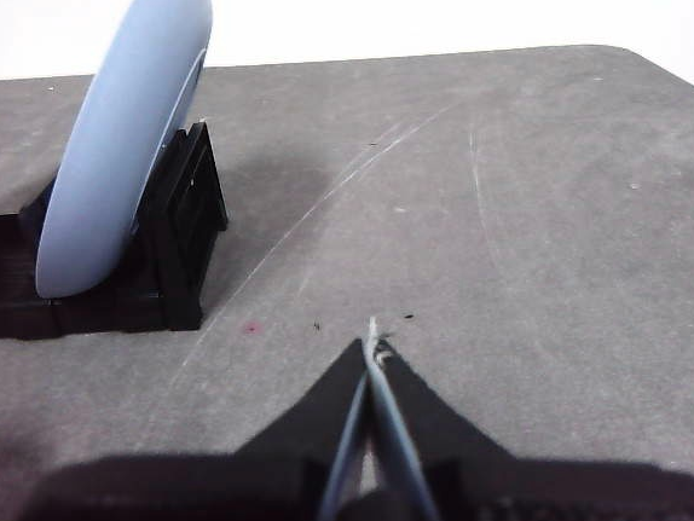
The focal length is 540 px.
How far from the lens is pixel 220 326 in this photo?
0.31m

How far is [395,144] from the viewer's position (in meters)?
0.51

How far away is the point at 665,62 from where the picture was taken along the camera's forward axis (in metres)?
0.74

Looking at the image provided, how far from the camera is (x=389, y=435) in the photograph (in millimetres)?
96

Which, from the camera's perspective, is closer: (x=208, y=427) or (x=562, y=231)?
(x=208, y=427)

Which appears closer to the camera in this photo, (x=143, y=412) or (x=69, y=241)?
(x=69, y=241)

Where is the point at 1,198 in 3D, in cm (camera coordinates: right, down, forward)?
(-27.8, -5.0, 45.4)

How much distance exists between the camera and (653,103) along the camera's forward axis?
21.83 inches

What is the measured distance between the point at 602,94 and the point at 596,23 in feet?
0.65

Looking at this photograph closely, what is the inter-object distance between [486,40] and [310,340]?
0.58 meters

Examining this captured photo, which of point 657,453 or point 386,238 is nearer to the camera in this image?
point 657,453

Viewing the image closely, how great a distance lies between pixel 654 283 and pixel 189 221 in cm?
27.7

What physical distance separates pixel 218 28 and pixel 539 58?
0.42 m

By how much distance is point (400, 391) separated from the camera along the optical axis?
0.10 metres

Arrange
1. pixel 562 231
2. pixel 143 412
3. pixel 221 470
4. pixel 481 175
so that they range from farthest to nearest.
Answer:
pixel 481 175 → pixel 562 231 → pixel 143 412 → pixel 221 470

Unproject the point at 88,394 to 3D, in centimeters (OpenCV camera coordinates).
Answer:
(-12.7, 6.6, 27.8)

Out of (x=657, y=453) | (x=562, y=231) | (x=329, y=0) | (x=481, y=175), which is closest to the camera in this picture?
(x=657, y=453)

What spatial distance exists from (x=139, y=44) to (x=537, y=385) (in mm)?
234

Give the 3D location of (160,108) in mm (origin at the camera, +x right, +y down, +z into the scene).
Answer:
(-80, -66, 238)

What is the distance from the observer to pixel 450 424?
0.291 ft

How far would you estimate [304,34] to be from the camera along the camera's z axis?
2.331 ft

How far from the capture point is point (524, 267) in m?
0.34
